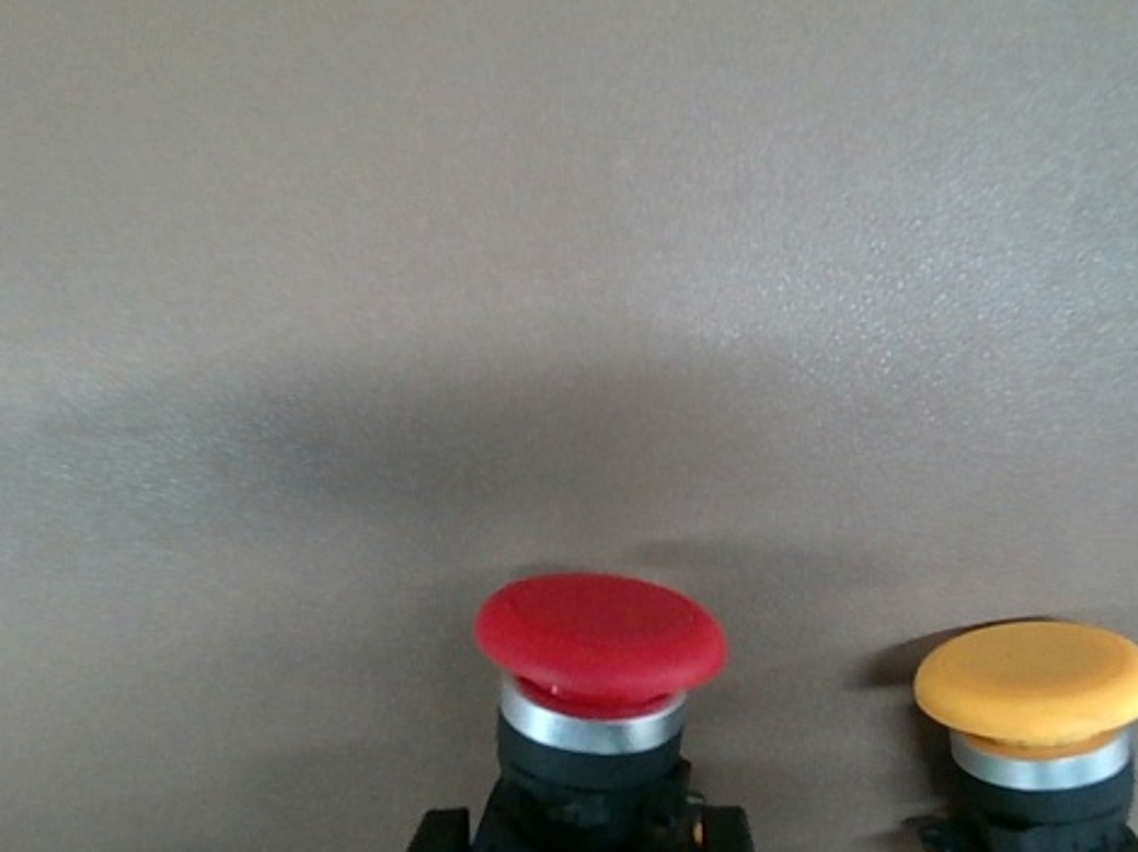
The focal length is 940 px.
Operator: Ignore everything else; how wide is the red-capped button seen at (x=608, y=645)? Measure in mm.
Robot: Approximately 37 mm.
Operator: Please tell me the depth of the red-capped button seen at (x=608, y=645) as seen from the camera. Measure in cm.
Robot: Approximately 13.7 cm.
